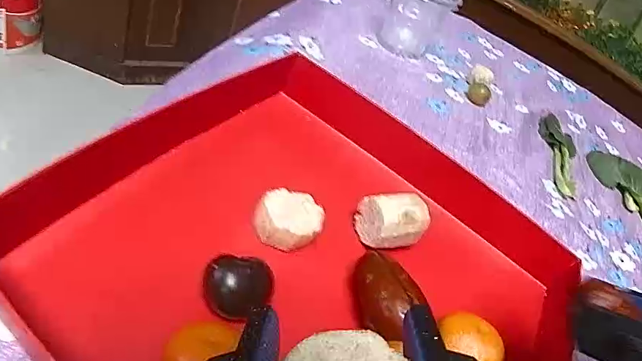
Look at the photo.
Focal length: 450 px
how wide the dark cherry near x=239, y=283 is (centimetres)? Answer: 2.8 centimetres
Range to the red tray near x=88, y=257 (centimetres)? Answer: 16.7 centimetres
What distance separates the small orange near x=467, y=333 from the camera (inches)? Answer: 7.4 inches
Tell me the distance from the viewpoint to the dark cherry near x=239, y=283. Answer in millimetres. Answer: 169 millimetres
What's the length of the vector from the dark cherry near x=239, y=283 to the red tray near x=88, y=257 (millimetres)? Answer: 67 millimetres
